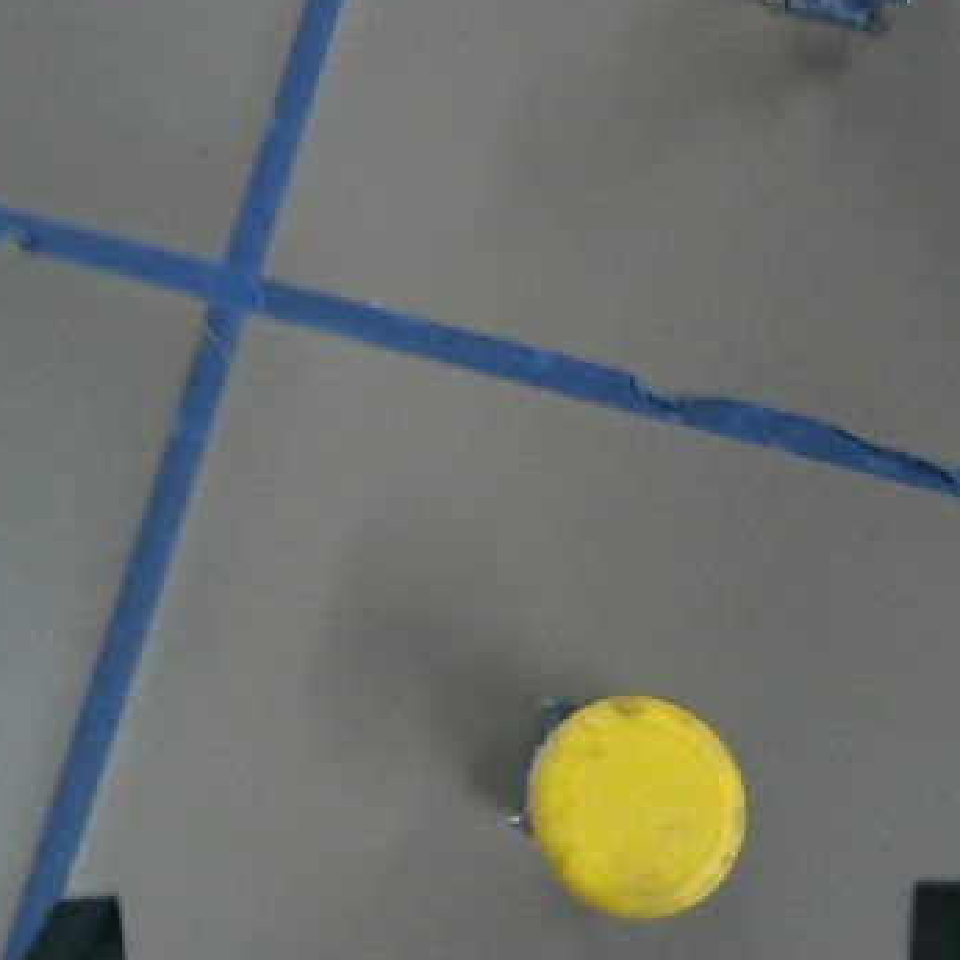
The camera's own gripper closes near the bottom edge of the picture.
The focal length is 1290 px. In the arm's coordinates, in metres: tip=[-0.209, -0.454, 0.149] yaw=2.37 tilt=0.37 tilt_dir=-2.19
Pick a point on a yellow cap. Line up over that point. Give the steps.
Yellow cap: pixel (639, 797)
Where the gripper would land: (509, 853)
Offset right in the picture ≈ 0.024 m
Offset up in the picture ≈ 0.013 m
Picture right, in the arm's axes = (cos(yaw), sin(yaw)) = (cos(2.37), sin(2.37)) = (-0.717, 0.697)
Picture up, in the arm's axes = (-sin(yaw), cos(yaw)) = (-0.697, -0.717)
Move = offset right × picture right + offset up × picture up = 0.024 × (-0.717, 0.697) + 0.013 × (-0.697, -0.717) = (-0.026, 0.007) m
New position = tip + move = (-0.209, -0.454) + (-0.026, 0.007) = (-0.235, -0.447) m
Length of the move = √((-0.026)² + 0.007²) = 0.027 m
Lined up already (within 0.02 m)? 0.027 ≥ 0.02, so no
